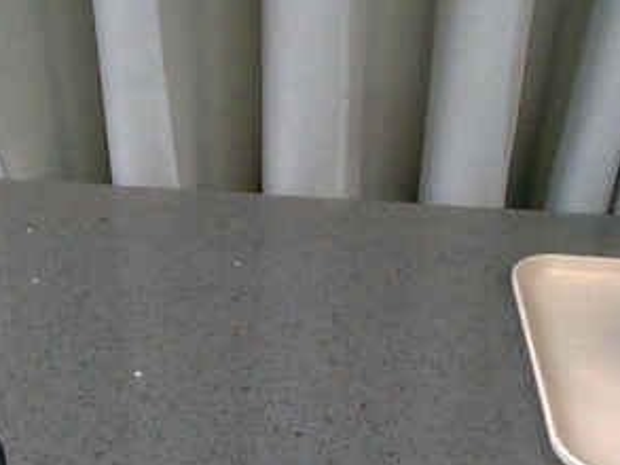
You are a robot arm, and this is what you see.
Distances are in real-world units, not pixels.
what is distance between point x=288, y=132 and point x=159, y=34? around 12.6 centimetres
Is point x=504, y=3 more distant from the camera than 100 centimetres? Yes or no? no
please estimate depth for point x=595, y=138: around 66.1 centimetres
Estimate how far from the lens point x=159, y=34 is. around 62.5 centimetres
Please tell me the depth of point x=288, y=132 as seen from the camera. around 67.7 centimetres
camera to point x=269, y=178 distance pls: around 70.8 centimetres
